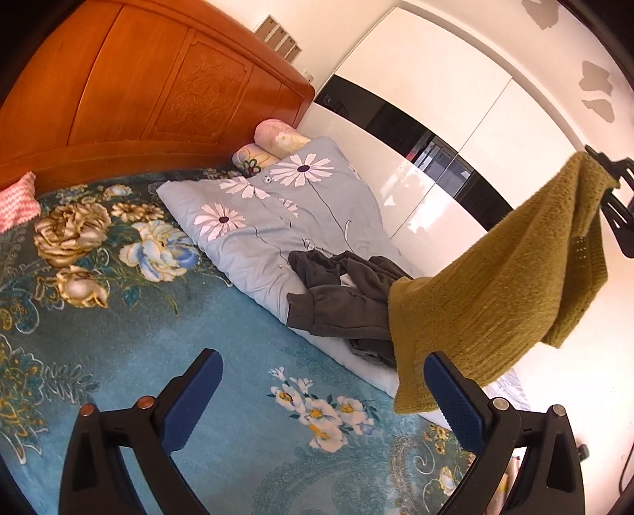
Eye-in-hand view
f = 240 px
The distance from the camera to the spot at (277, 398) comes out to 38.4 centimeters.
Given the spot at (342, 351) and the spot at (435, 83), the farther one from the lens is the spot at (435, 83).
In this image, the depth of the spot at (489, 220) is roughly 146.3 centimeters.
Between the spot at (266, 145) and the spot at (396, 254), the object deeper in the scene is the spot at (396, 254).
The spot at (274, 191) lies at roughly 83.5 centimeters from the camera.
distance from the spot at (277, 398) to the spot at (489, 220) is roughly 184.0 centimeters
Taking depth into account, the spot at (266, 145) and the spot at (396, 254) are 91.3 centimeters apart.
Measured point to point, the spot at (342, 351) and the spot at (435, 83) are 182.9 centimeters apart.
